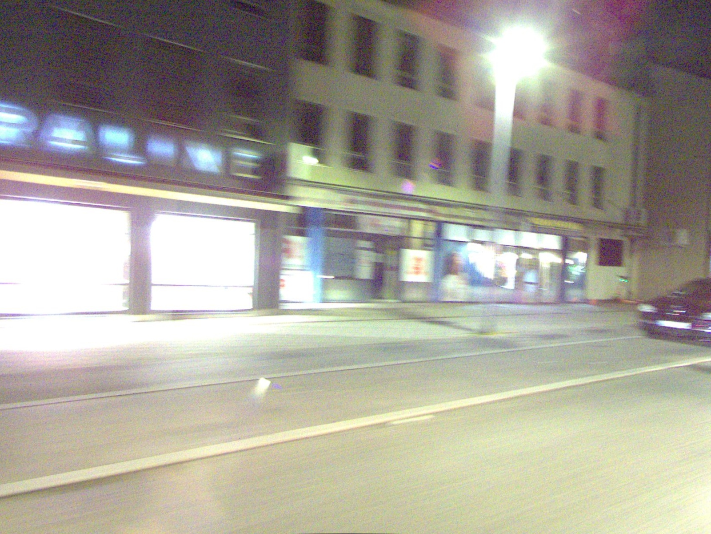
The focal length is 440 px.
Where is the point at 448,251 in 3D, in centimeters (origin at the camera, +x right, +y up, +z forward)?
(349, 56, 1653)

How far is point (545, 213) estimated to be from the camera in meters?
16.5

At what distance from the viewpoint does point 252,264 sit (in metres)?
11.3

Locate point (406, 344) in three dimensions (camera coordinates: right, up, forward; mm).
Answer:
(938, -1369, 8053)

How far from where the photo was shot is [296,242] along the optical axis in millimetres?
13844

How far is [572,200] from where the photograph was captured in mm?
19677

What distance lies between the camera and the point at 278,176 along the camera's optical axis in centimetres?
1149

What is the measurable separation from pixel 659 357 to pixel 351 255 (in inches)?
360

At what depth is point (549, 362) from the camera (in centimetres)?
700

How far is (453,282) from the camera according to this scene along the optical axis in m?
16.7

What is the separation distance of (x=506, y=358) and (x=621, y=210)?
58.2ft

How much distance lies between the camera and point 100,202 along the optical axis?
31.0ft

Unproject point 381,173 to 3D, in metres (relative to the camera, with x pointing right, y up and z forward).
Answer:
(0.87, 3.03, 14.79)

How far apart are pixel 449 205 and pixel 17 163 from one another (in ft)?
36.5

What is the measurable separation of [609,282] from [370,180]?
13.5 m

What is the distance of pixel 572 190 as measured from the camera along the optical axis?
19670 millimetres

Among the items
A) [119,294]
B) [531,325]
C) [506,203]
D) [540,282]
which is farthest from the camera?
[540,282]

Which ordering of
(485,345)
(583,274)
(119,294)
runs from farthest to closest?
(583,274) > (119,294) > (485,345)

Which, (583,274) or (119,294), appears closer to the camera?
(119,294)

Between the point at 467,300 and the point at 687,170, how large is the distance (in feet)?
40.5

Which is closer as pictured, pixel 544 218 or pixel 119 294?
pixel 119 294

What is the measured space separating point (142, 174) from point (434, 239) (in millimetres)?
10188

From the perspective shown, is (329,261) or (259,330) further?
(329,261)
